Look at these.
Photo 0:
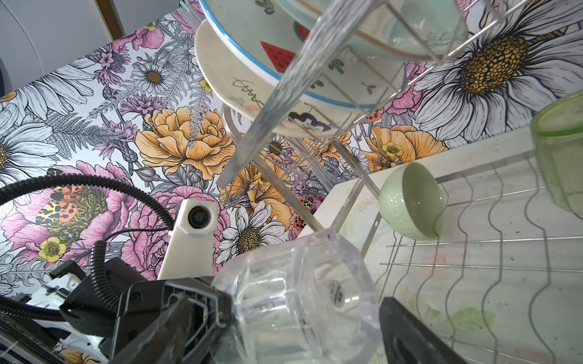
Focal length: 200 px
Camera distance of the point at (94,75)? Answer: Approx. 68.5cm
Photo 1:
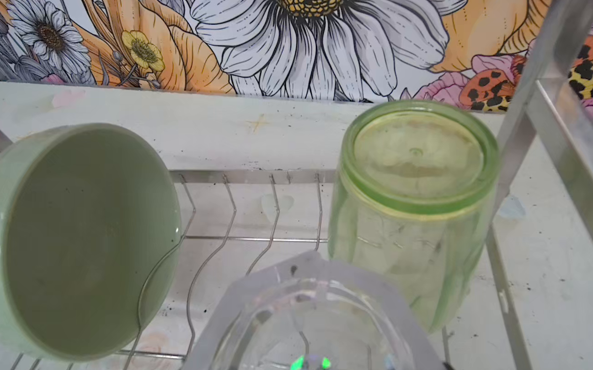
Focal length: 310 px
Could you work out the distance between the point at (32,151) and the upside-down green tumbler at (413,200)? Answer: Approx. 15.3cm
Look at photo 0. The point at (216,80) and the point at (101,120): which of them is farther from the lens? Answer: The point at (101,120)
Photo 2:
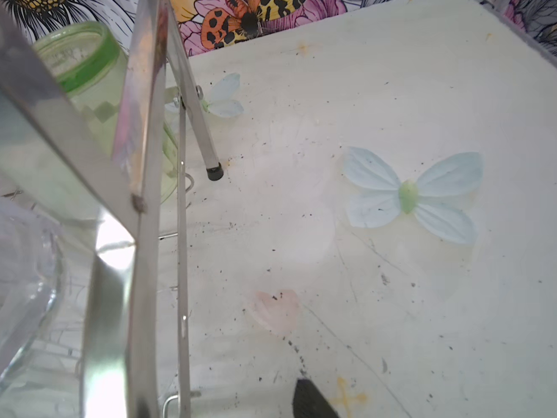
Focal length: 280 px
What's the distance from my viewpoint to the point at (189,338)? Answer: Approx. 19.4cm
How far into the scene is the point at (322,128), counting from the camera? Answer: Approx. 30.9cm
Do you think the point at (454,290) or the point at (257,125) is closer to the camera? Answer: The point at (454,290)
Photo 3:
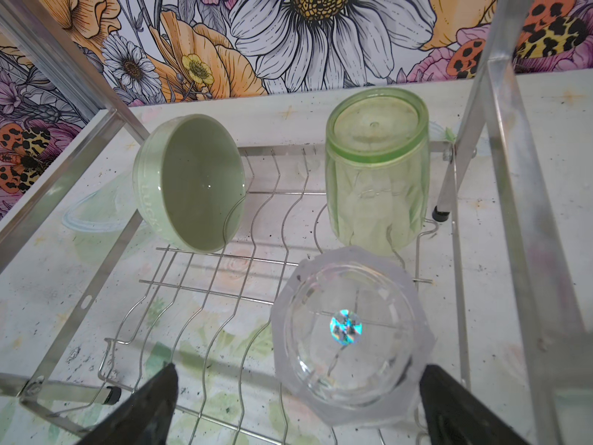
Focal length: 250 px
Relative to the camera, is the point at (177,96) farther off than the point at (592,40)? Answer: Yes
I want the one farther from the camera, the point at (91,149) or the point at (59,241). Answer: The point at (59,241)
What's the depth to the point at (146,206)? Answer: Approx. 19.6cm
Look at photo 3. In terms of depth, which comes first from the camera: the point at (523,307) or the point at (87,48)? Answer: The point at (523,307)
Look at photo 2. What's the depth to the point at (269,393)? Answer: Approx. 17.7cm
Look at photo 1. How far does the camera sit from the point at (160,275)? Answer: Approx. 21.9cm
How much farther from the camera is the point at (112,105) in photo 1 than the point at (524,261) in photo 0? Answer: 22.4cm
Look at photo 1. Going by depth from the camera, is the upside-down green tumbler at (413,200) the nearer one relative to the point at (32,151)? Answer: Yes
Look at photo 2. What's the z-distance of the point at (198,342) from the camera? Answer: Approx. 19.3cm
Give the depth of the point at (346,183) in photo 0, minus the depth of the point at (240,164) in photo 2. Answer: 56.5cm
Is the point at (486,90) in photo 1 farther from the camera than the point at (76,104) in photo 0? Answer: No
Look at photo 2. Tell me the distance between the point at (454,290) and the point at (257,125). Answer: Approx. 22.1cm
